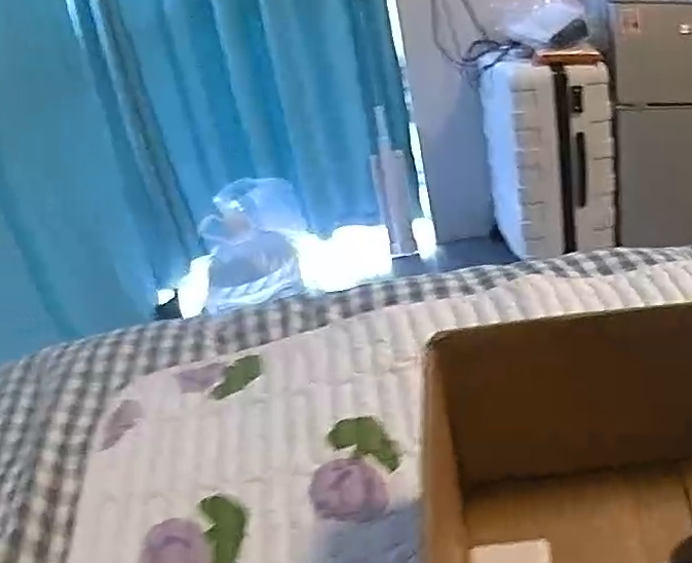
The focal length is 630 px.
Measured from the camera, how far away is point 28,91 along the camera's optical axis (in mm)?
1481

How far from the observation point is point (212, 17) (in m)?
1.913

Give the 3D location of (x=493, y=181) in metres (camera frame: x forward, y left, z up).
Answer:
(1.964, -0.450, 0.329)

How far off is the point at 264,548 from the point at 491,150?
1.718m

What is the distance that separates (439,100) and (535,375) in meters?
1.805

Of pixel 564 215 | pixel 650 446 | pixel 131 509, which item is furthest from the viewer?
pixel 564 215

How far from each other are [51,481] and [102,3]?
188.1cm

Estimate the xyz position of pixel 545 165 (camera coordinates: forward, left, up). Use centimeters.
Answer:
(159.3, -50.3, 32.0)

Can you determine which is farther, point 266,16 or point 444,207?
point 444,207

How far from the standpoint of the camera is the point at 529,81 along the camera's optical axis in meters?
1.491

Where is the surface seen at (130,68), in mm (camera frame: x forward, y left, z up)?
(1931, 719, 731)

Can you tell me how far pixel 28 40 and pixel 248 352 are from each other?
1.523m

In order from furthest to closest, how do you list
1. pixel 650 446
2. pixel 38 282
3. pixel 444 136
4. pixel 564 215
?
pixel 444 136 > pixel 564 215 > pixel 38 282 > pixel 650 446

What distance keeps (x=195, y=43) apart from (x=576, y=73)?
1173mm

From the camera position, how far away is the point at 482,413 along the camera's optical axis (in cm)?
28.0

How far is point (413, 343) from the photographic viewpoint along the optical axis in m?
0.405

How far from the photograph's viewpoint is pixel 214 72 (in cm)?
199.0

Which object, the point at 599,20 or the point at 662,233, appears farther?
the point at 662,233

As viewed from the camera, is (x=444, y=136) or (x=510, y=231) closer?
(x=510, y=231)

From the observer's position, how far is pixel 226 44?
192.5 centimetres

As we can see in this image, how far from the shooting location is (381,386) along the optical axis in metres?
0.383

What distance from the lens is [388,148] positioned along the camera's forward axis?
2.063 m

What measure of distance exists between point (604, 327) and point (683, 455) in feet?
0.347
